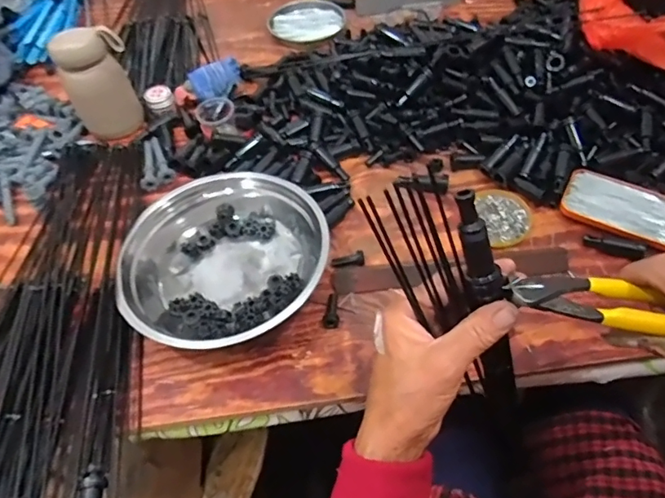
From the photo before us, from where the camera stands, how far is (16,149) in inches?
29.59

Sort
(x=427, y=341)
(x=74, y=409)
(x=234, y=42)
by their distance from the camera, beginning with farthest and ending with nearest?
1. (x=234, y=42)
2. (x=74, y=409)
3. (x=427, y=341)

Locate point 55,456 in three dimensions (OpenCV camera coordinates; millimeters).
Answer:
(-251, 189, 506)

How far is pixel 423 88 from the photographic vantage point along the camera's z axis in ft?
2.318

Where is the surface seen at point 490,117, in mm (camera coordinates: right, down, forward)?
(223, -185, 691)

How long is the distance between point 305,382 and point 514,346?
0.718 ft

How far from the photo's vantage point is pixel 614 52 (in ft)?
2.219

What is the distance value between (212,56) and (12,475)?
676 mm

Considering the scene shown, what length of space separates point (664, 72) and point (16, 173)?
88.8cm

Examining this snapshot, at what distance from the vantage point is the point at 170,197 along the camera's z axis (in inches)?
23.53

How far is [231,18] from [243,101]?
11.39 inches

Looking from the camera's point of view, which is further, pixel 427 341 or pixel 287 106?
pixel 287 106

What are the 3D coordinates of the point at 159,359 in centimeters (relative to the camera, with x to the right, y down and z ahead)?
(-17.8, 11.4, 56.1)

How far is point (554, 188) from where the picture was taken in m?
0.608

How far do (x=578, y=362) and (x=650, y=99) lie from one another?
1.308 feet

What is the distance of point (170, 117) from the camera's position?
76.4 cm

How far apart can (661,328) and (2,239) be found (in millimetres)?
727

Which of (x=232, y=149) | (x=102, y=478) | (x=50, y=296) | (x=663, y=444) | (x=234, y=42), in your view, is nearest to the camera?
(x=102, y=478)

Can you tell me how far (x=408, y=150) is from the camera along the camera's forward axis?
2.284ft

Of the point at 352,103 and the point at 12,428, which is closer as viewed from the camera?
the point at 12,428

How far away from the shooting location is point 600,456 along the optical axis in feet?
1.886

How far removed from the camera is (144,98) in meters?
0.784
